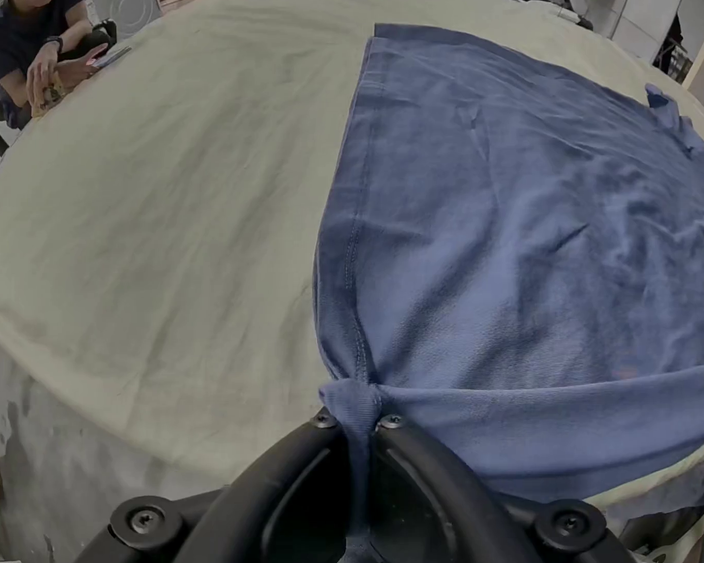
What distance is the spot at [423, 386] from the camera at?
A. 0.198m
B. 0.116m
B. 0.116m
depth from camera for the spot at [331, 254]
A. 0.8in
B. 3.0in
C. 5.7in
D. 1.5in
C. 5.7in
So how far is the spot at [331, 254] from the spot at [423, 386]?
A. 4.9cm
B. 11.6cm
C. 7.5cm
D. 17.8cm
C. 7.5cm
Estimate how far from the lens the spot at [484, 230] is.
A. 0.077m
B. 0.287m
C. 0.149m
C. 0.149m
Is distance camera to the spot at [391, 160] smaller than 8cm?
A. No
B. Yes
A. No
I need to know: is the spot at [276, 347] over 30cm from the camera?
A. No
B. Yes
A. No
